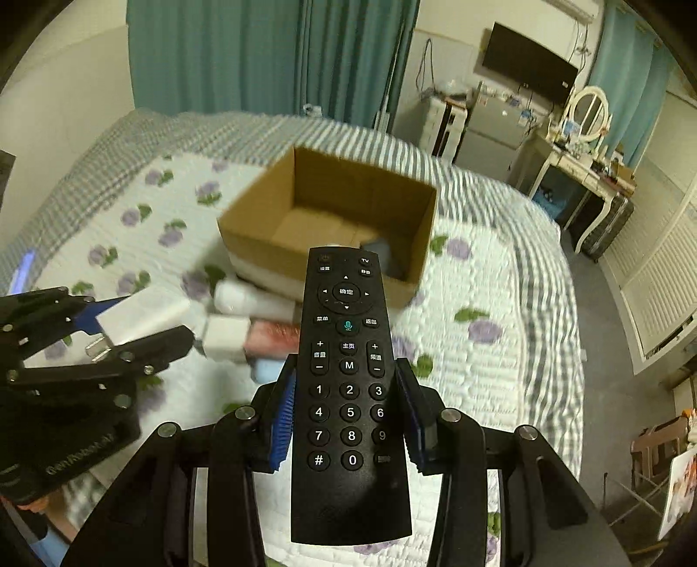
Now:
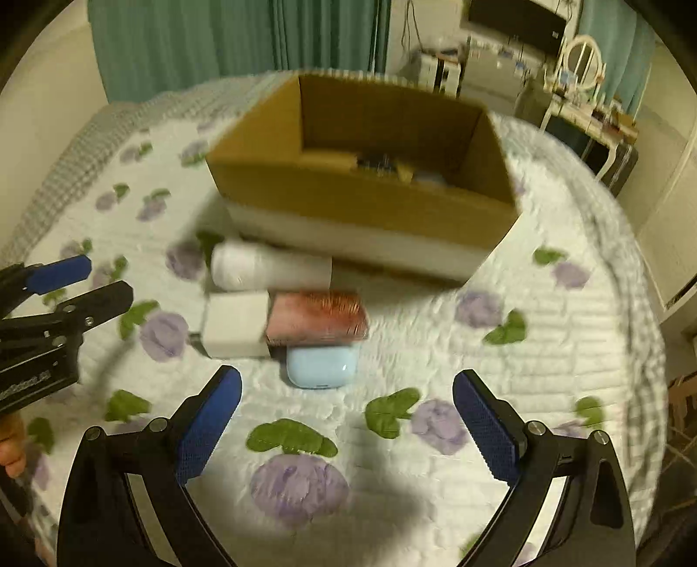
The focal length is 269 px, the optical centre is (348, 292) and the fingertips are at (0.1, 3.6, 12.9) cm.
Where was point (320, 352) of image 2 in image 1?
[277, 363]
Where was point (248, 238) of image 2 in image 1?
[242, 278]
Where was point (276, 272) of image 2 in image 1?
[257, 306]
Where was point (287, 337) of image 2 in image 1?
[258, 351]
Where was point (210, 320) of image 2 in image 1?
[209, 332]
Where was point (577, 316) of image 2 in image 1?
[479, 366]
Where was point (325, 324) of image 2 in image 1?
[282, 346]
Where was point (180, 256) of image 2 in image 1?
[191, 282]
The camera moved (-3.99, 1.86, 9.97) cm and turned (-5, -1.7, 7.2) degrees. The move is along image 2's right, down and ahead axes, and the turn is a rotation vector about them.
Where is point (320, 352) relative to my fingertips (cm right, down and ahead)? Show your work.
In image 1: (277, 363)
Lens distortion: too large to triangulate
Estimated depth ≈ 18.3 cm
Right of the camera = (x - centre x) · depth / focal length = (320 - 348) · 18.3 / 269 = -1.9 cm
Down from the camera = (y - centre y) · depth / focal length = (352 - 292) · 18.3 / 269 = 4.1 cm
Offset = (right, down, depth) - fingertips = (-1.9, 4.1, 18.3) - (0.1, 3.6, 12.9) = (-2.0, 0.5, 5.4) cm
Would closing now pinch that exact spot? no
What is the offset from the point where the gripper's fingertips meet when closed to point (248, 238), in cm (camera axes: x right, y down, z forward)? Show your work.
In image 1: (242, 278)
Lens distortion: too large to triangulate
Estimated depth ≈ 22.3 cm
Right of the camera ≈ -8.8 cm
Down from the camera ≈ -4.8 cm
Offset = (right, down, depth) - fingertips = (-8.8, -4.8, 22.3) - (0.1, 3.6, 12.9) = (-8.9, -8.4, 9.4) cm
Would closing now pinch that exact spot? no
